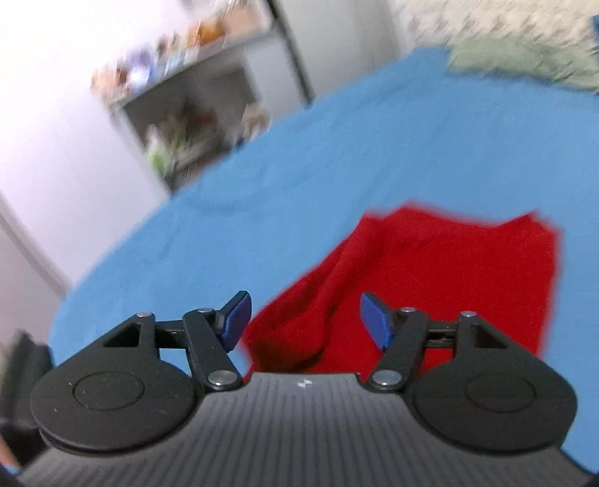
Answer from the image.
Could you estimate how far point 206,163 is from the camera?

roughly 1.118 m

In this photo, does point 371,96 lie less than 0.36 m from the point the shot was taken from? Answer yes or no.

no

